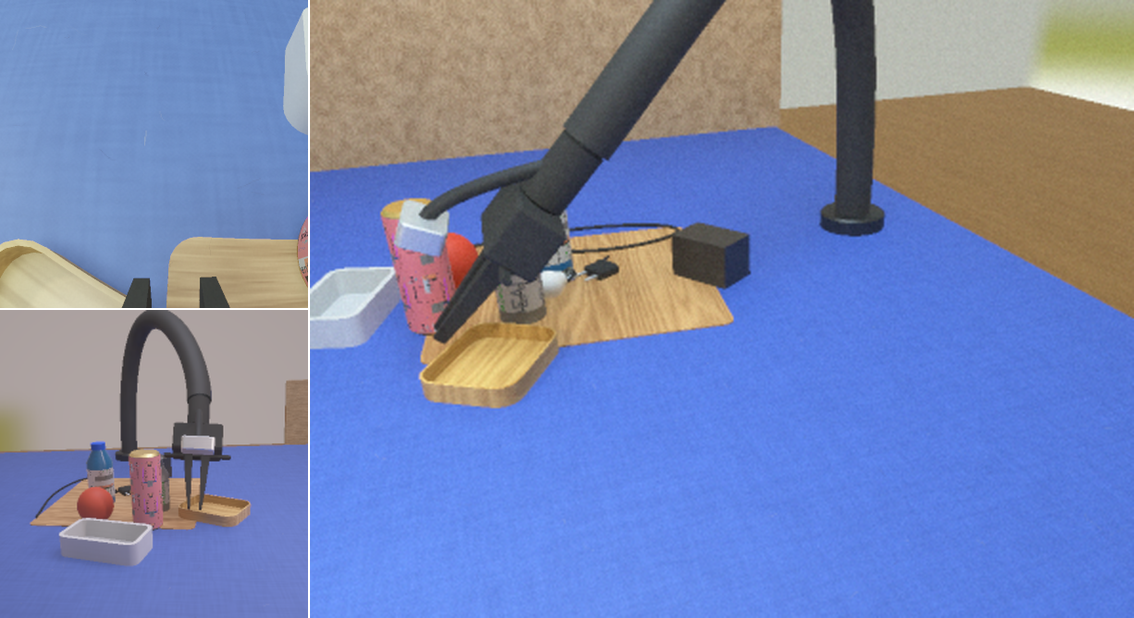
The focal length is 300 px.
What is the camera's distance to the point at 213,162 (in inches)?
5.57

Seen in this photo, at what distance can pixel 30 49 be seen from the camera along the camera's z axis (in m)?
0.177

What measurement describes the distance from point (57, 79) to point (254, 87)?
0.375ft

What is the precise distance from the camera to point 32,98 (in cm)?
15.9

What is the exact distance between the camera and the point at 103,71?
6.58 inches

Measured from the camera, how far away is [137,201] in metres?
0.132

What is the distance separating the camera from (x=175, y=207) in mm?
131

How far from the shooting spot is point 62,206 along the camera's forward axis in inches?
5.16

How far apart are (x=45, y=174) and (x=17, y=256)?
42mm

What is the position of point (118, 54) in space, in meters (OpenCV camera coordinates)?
(-0.022, -0.060, 0.174)

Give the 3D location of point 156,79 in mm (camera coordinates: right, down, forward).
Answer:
(1, -42, 165)

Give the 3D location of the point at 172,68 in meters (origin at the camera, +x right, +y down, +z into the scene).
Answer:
(0.010, -0.050, 0.169)

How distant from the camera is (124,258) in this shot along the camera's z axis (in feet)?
0.397

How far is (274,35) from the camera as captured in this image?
0.186 m
